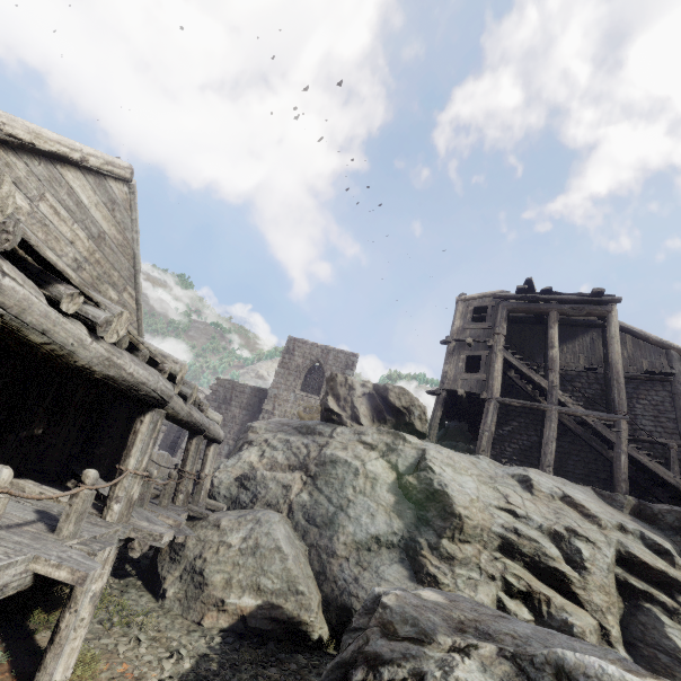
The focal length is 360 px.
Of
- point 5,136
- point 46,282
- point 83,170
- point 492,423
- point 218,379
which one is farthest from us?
point 218,379

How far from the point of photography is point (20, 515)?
4.51m

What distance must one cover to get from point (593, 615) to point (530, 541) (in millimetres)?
1753

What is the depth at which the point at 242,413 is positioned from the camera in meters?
28.7

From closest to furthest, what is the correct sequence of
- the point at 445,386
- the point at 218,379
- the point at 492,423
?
the point at 492,423
the point at 445,386
the point at 218,379

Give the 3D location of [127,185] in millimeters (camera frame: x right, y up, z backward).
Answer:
(-4470, 3251, -7606)

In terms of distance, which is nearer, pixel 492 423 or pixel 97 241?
pixel 97 241

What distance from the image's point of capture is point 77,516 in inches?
170

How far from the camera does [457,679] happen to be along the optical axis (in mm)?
3024

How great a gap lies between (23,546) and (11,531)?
41cm

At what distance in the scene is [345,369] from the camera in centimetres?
2900

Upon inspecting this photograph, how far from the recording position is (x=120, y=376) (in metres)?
4.69

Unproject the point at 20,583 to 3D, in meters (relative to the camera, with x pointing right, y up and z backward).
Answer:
(-2.99, -2.28, -3.38)

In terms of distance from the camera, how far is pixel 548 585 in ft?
27.8

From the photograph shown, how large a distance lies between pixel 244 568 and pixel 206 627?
47.5 inches

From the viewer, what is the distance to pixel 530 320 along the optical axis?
19.3 meters

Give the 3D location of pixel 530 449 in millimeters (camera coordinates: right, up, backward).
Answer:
(8724, -5019, -16532)

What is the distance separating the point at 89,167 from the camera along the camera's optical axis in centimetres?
642

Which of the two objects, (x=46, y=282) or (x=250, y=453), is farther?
(x=250, y=453)

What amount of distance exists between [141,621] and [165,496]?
2.28m

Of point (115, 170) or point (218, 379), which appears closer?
point (115, 170)

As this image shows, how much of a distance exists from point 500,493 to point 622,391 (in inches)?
324

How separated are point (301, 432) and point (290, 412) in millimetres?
13666
